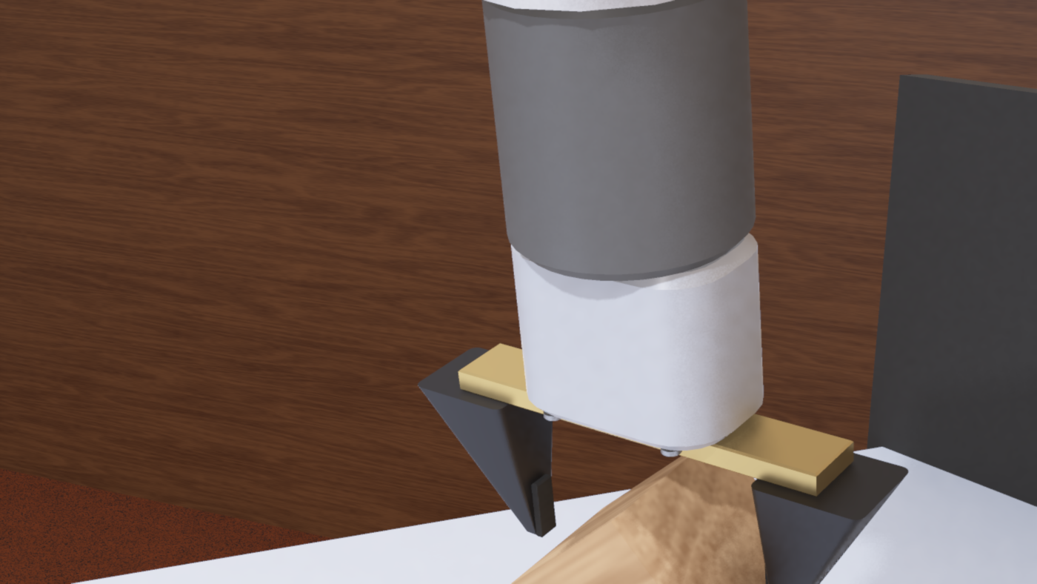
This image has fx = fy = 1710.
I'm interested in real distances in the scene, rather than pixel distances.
Going straight from the spot at pixel <781, 531> to the spot at pixel <938, 473> covers 557 millimetres.
The spot at pixel <656, 463> appears at a camera distance of 3038 millimetres.
As the crow flies, the spot at pixel <935, 287> to the spot at pixel <667, 526> is 545 millimetres.
The vector from the spot at pixel <30, 224> to the spot at pixel <656, 463> has a length of 1415 millimetres.
When the spot at pixel <189, 505> and the spot at pixel <938, 473> are compared by distance to the camera, the closer is the spot at pixel <938, 473>.
